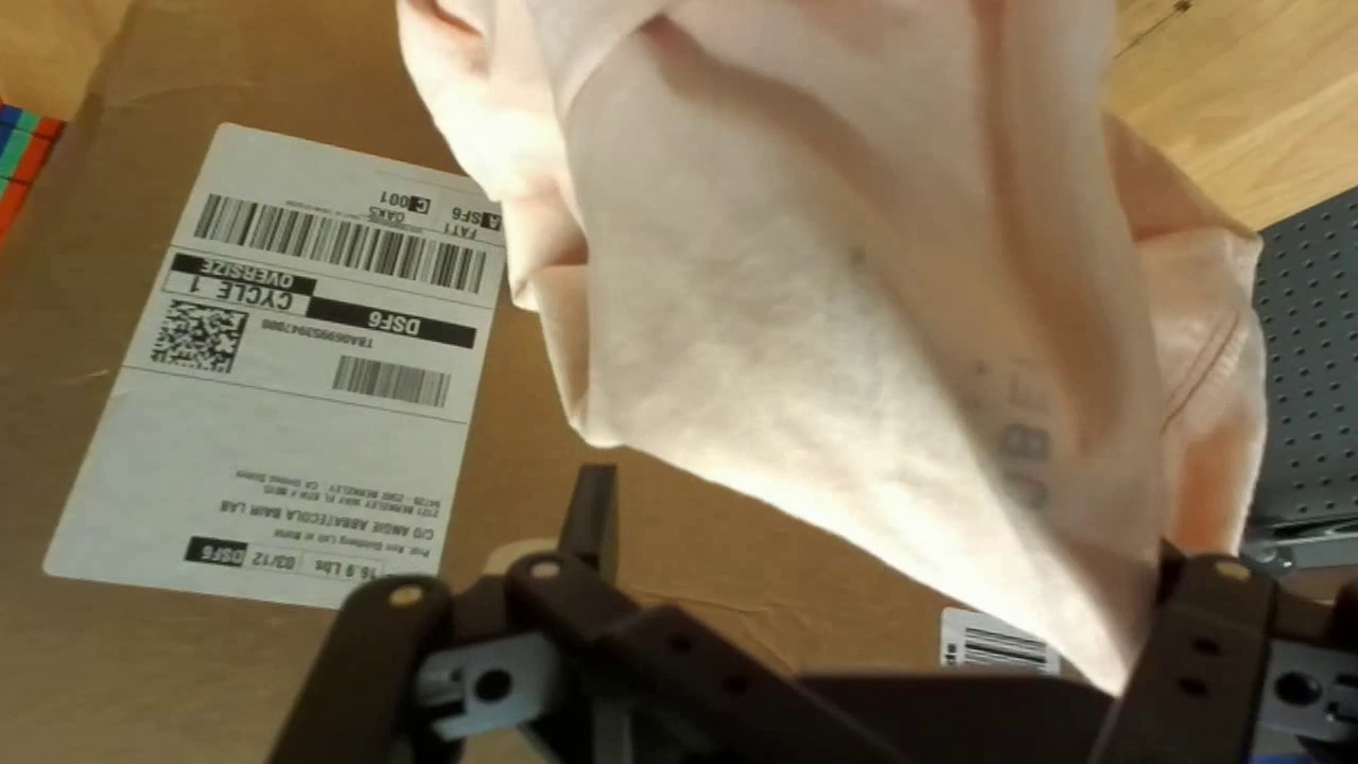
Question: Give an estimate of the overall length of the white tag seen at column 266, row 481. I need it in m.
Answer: 0.150

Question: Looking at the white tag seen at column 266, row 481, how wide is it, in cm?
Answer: 10.2

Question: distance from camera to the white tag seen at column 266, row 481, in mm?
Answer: 231

